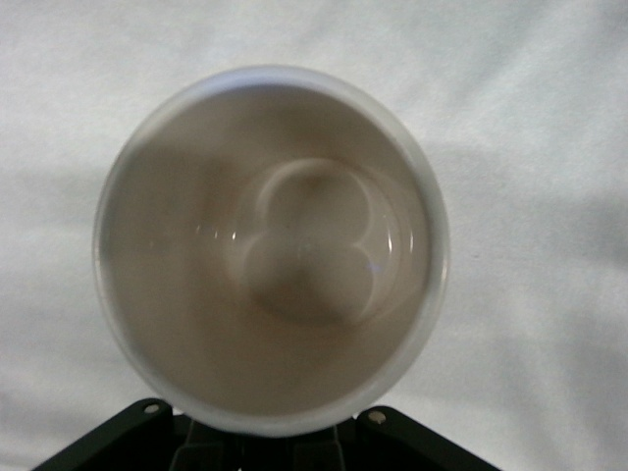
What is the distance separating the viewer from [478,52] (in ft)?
0.587

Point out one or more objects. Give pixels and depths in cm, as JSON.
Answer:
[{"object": "white mug", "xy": [270, 245], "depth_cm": 18.6}]

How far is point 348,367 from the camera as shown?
0.113 meters

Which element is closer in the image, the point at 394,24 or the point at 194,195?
the point at 194,195

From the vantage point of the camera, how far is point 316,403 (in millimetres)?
90

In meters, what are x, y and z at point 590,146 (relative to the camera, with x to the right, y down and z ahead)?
(0.130, -0.043, 0.178)

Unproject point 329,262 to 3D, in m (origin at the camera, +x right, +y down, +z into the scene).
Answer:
(0.006, 0.012, 0.185)

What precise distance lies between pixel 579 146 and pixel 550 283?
0.219ft

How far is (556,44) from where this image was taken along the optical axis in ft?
0.573

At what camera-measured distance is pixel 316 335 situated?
0.601 ft

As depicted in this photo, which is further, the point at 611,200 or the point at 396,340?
the point at 611,200

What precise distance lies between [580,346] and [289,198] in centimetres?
16.2

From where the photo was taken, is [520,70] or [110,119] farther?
[110,119]

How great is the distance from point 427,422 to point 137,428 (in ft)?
0.494

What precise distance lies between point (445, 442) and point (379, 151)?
0.093 metres

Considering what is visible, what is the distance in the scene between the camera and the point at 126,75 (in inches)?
7.81

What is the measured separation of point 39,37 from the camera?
0.658 feet

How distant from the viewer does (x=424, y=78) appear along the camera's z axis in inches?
7.21
